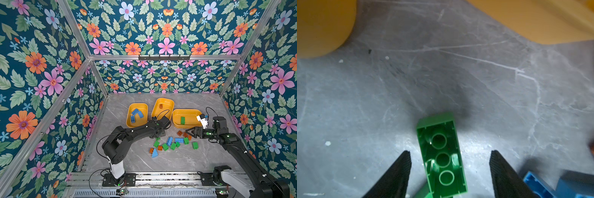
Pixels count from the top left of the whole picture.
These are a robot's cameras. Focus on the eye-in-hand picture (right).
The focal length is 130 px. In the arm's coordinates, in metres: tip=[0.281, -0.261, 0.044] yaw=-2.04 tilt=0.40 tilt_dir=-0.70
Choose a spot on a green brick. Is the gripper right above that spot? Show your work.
Green brick: pixel (442, 157)
Going straight down, the gripper lands at: (449, 146)
Error right in the image ≈ -0.005 m
Error up in the image ≈ -0.009 m
Image right, in the arm's axes = (cos(yaw), sin(yaw)) = (cos(-2.04), sin(-2.04)) = (-0.452, -0.892)
Image up, in the arm's axes = (-sin(yaw), cos(yaw)) = (0.892, -0.452)
Move = error right · image right + error up · image up = -0.005 · (-0.452, -0.892) + (-0.009) · (0.892, -0.452) = (-0.006, 0.009) m
New position = tip + move = (0.281, -0.261) + (-0.006, 0.009) = (0.275, -0.252) m
Distance to move = √((-0.006)² + 0.009²) = 0.011 m
Lined up (within 0.02 m)? 0.011 < 0.02, so yes
